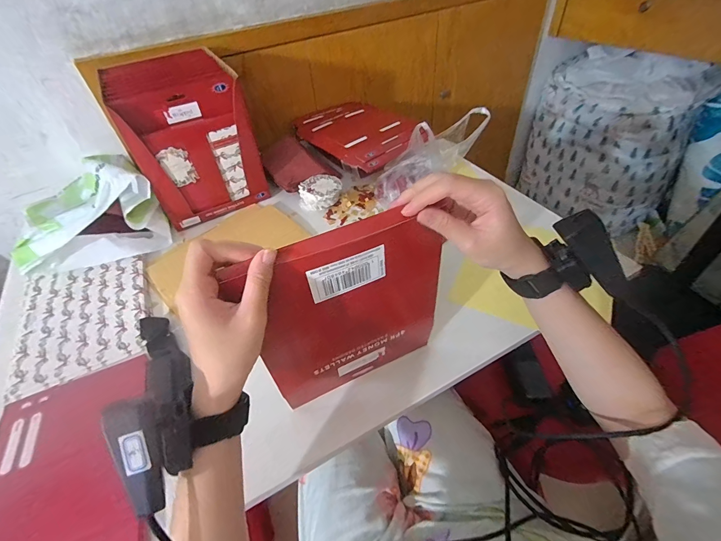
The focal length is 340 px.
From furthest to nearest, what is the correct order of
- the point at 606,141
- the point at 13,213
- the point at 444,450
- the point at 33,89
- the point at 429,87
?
the point at 606,141 > the point at 429,87 > the point at 13,213 > the point at 33,89 > the point at 444,450

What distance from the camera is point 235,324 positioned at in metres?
0.239

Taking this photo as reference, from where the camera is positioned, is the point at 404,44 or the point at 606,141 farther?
the point at 606,141

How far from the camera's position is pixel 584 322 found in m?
0.307

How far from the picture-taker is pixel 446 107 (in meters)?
1.112

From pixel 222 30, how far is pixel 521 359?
0.899m

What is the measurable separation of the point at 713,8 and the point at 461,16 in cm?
60.7

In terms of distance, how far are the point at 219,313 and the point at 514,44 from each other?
1403mm

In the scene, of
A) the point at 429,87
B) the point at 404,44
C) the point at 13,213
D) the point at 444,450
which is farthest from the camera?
the point at 429,87

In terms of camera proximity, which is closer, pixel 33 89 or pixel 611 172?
pixel 33 89

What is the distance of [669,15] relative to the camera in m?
0.926

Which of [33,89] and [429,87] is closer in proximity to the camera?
[33,89]

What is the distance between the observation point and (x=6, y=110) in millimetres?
626

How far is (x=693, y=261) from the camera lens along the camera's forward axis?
0.994 meters

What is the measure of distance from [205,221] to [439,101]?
82.9 centimetres

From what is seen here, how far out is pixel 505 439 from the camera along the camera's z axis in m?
0.632

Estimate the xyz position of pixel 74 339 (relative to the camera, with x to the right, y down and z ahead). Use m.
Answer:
(-0.424, 0.102, 0.496)

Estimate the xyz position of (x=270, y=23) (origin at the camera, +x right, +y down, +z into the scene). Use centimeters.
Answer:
(-20.2, -55.4, 74.9)

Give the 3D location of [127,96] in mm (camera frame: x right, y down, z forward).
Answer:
(-362, -270, 517)

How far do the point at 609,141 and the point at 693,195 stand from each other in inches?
12.01

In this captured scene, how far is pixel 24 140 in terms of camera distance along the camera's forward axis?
0.665 metres

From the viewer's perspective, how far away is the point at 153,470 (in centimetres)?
21.0

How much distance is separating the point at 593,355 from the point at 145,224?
0.679 metres
